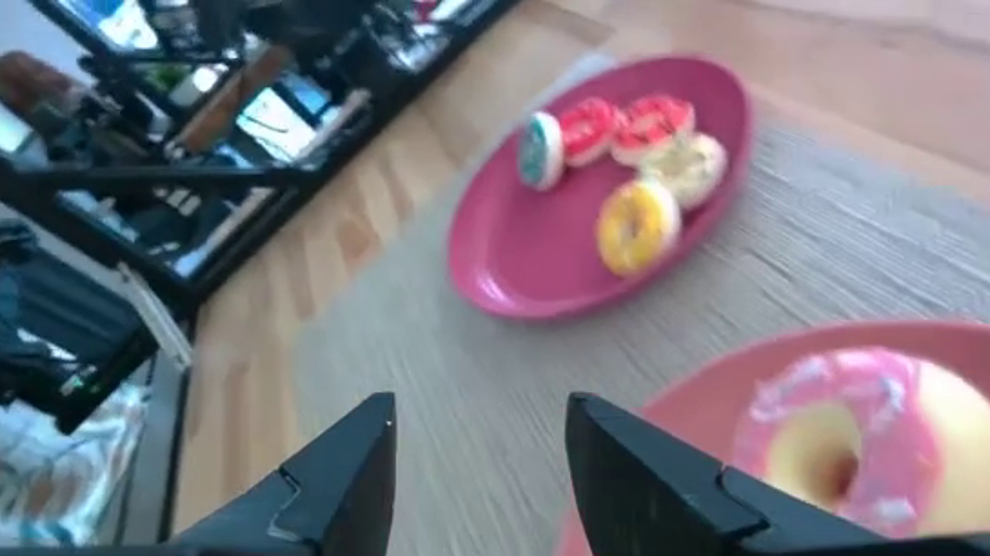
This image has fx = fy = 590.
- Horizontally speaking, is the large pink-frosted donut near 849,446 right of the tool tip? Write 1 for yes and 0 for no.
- 1
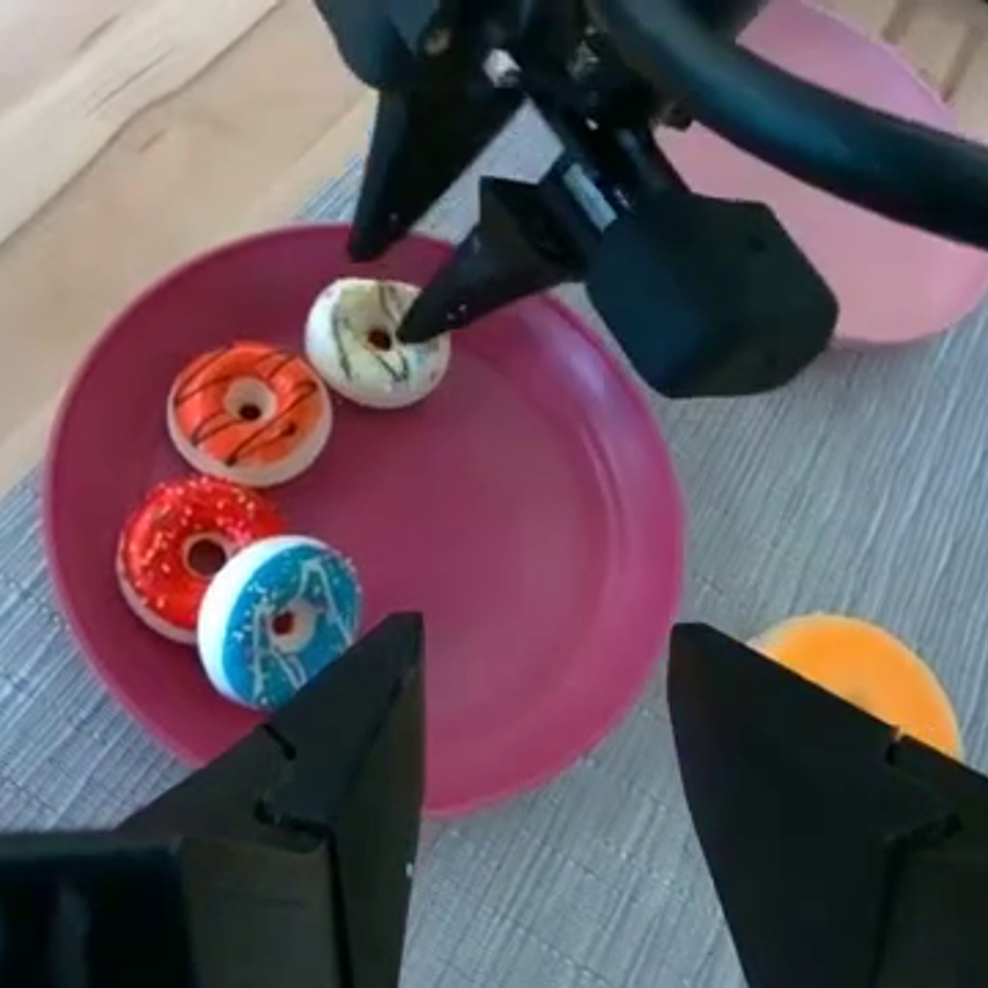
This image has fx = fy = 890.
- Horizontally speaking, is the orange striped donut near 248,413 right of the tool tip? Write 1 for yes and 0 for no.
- 0
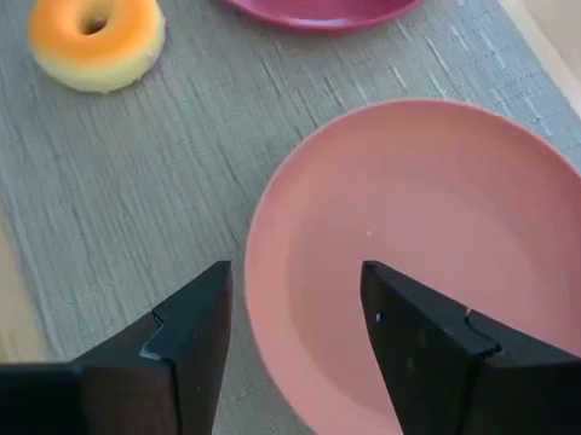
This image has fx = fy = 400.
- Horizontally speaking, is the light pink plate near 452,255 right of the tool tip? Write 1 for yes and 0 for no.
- 1
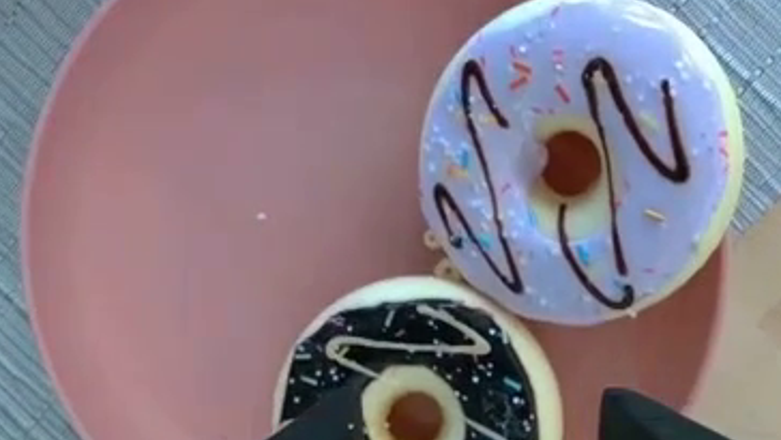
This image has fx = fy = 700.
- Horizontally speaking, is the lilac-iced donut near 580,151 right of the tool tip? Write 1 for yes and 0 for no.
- 1
